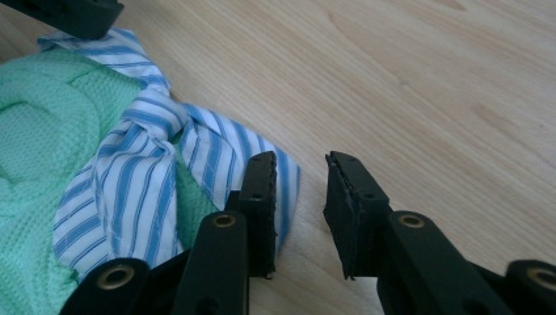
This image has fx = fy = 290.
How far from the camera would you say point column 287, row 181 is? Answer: Estimated at 12.6 cm.
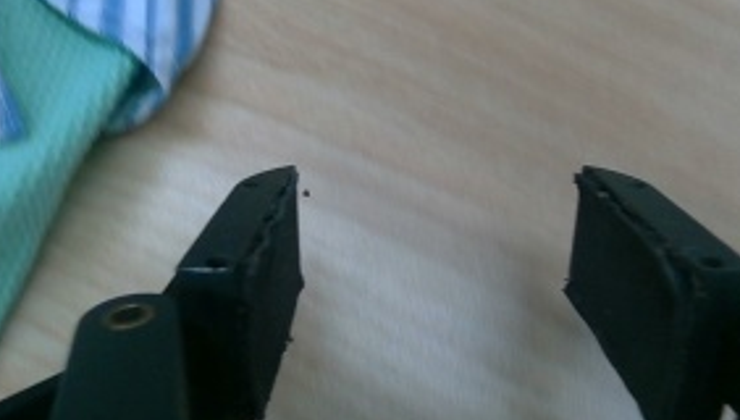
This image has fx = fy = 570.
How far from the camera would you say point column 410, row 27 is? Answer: Estimated at 14.2 cm.
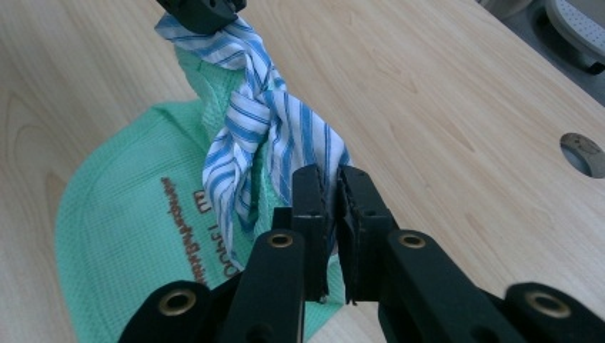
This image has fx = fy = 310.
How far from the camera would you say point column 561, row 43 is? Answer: Estimated at 137.2 cm.
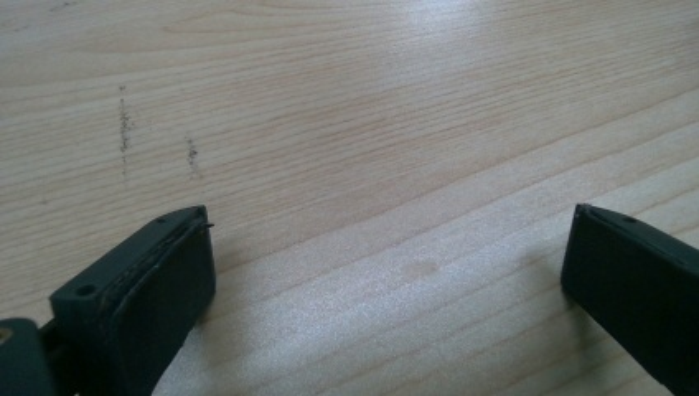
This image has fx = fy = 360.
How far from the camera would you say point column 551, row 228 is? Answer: Estimated at 10.2 cm.
